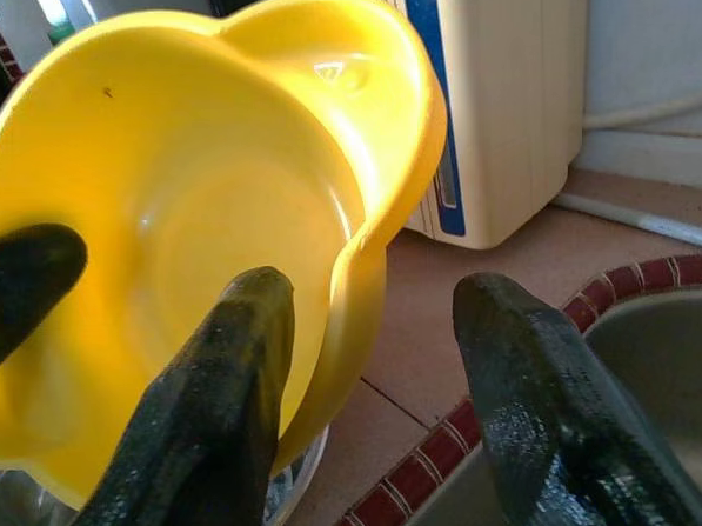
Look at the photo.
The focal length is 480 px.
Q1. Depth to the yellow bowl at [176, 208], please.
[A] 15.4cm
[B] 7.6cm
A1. A

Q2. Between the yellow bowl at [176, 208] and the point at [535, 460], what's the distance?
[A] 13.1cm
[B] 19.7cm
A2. A

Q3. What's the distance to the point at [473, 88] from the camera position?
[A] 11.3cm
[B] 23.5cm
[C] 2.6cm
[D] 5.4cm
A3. B

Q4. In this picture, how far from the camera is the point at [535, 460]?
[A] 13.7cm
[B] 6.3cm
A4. B

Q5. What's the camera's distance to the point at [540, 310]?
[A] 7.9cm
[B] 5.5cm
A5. A

